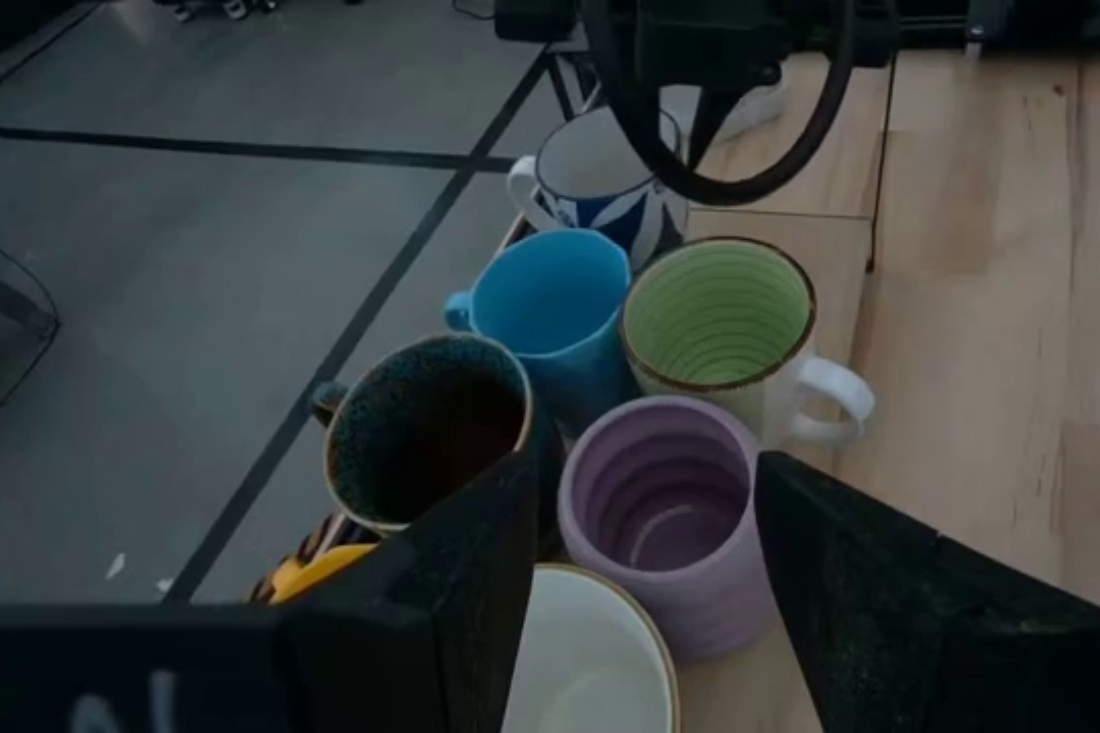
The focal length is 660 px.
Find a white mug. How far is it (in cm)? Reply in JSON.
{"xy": [603, 194], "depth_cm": 35.7}
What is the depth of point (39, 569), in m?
1.68
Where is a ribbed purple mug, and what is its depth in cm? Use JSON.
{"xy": [658, 479], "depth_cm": 30.2}
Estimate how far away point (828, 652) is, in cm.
8.1
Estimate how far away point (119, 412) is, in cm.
195.9
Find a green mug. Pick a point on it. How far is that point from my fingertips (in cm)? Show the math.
Where the fingertips would meet: pixel (658, 488), depth ≈ 11.0 cm
Green mug: pixel (718, 314), depth ≈ 32.6 cm
Forward = object depth − fingertip depth = 32.6 − 11.0 = 21.6 cm
Right of the fingertips ≈ 4.9 cm
Down from the fingertips ≈ -4.8 cm
Straight-line distance = √(forward² + right² + down²) = √(21.6² + 4.9² + (-4.8)²) = 22.7 cm
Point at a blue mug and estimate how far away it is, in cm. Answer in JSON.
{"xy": [540, 304], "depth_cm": 37.8}
